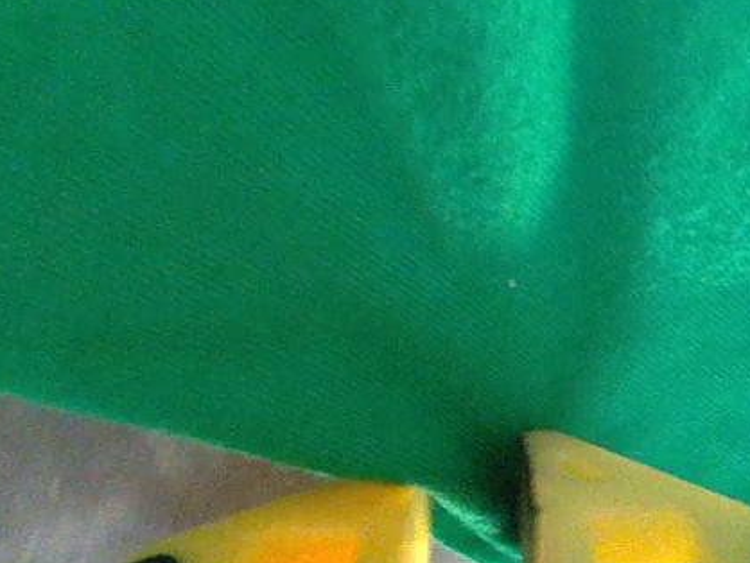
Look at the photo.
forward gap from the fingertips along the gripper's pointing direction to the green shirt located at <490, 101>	0.015 m.
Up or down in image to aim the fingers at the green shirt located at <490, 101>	Up.
